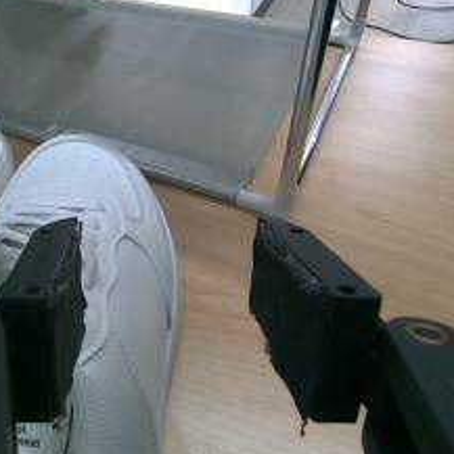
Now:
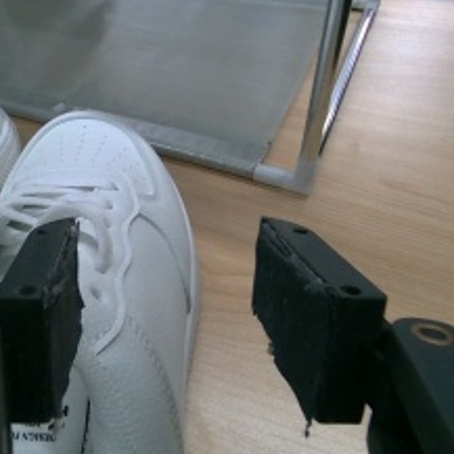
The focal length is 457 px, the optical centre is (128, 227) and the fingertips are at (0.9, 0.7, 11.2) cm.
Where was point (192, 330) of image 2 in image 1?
[172, 346]
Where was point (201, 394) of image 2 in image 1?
[180, 408]
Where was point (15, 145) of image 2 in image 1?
[9, 164]
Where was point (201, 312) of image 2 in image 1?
[182, 330]
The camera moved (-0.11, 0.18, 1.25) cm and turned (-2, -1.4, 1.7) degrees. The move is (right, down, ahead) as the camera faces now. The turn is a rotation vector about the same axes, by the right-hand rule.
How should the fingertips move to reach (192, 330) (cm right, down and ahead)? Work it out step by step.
Same point in image 1: (172, 346)
Lens distortion: small
Without the rotation = (172, 346) rotated by (2, 1.4, -1.7) degrees = (186, 328)
Disparity in x = 186 - 192 = -6 px, too small to triangulate
Depth by eye ~ 21.3 cm
Right of the camera = (x - centre x) * depth / focal length = (192 - 128) * 21.3 / 457 = 3.0 cm
Down from the camera = (y - centre y) * depth / focal length = (330 - 227) * 21.3 / 457 = 4.8 cm
From the fingertips = (right, down, depth) - fingertips = (3.0, 4.8, 21.3) - (0.9, 0.7, 11.2) = (2.1, 4.1, 10.1) cm
Is that point where the fingertips would close? no
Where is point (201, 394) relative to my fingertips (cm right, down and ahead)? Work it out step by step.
Same point in image 1: (180, 408)
Lens distortion: small
Without the rotation = (180, 408) rotated by (2, 1.4, -1.7) degrees = (196, 389)
Disparity in x = 196 - 201 = -5 px, too small to triangulate
Depth by eye ~ 20.8 cm
Right of the camera = (x - centre x) * depth / focal length = (201 - 128) * 20.8 / 457 = 3.3 cm
Down from the camera = (y - centre y) * depth / focal length = (394 - 227) * 20.8 / 457 = 7.6 cm
From the fingertips = (right, down, depth) - fingertips = (3.3, 7.6, 20.8) - (0.9, 0.7, 11.2) = (2.4, 6.9, 9.6) cm
Is that point where the fingertips would close? no
